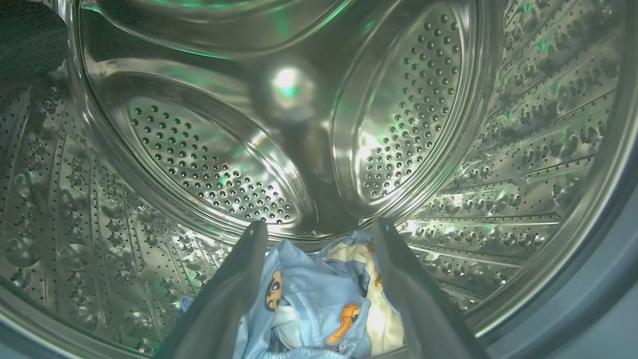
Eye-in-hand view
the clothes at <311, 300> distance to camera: 21.5 centimetres
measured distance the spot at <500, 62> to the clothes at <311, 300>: 33.6 centimetres
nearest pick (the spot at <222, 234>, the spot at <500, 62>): The spot at <500, 62>
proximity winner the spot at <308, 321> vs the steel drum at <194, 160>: The spot at <308, 321>
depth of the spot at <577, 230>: 12.2 centimetres
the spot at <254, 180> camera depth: 40.9 centimetres
